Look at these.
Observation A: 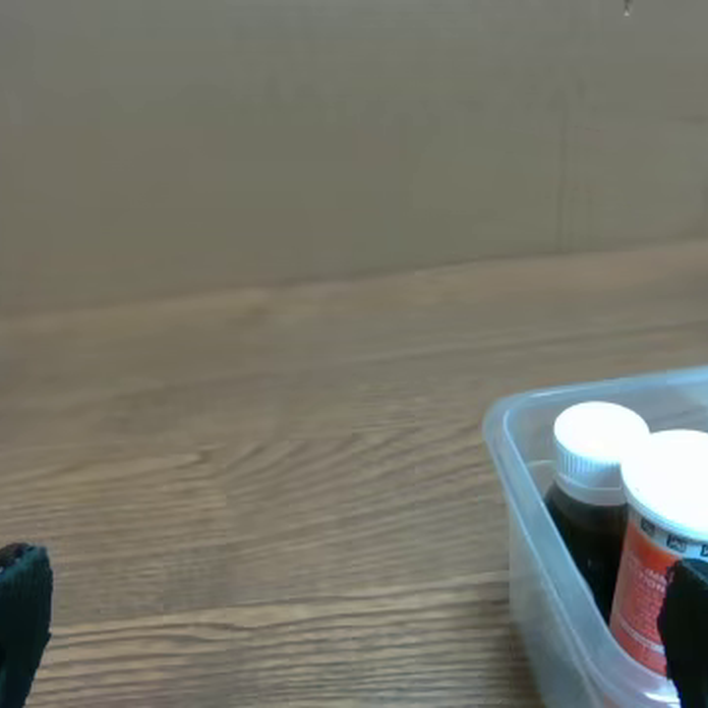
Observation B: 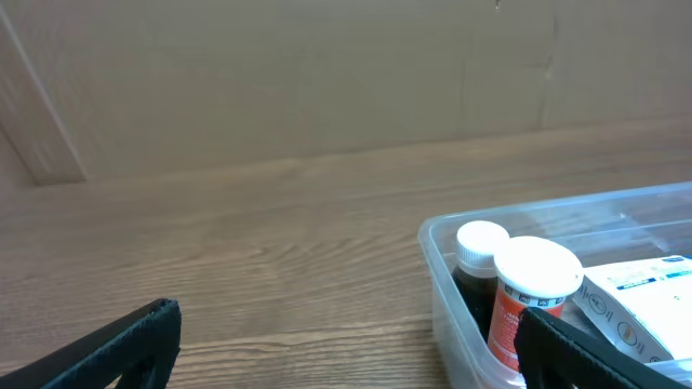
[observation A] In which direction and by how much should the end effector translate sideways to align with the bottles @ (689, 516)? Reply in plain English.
7cm right, roughly.
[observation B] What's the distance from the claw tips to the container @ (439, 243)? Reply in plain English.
Close to 16cm.
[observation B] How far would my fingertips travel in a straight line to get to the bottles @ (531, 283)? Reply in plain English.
The fingertips are 9cm from the bottles @ (531, 283).
